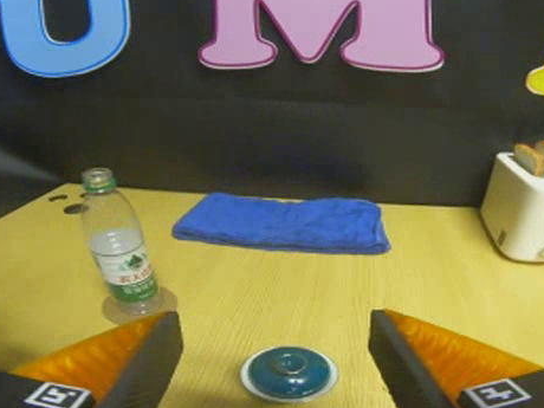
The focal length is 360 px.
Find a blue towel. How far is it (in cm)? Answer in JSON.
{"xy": [332, 225], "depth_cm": 60.9}
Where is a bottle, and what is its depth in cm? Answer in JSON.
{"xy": [116, 240], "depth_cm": 32.4}
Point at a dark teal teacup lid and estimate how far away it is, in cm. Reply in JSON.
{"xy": [290, 373], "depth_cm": 29.9}
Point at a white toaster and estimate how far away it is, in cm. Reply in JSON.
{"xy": [537, 207], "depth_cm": 42.4}
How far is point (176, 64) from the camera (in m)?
0.55
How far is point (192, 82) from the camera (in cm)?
57.0
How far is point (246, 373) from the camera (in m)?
0.31
